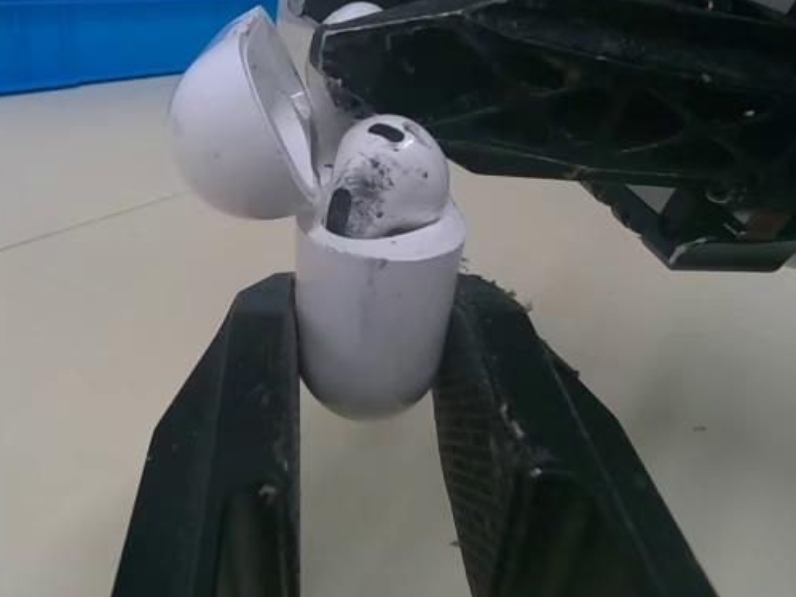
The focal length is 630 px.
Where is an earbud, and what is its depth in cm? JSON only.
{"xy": [393, 177], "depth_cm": 6.8}
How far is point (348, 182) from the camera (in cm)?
6.9
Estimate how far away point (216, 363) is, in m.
0.068
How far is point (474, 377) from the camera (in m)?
0.067
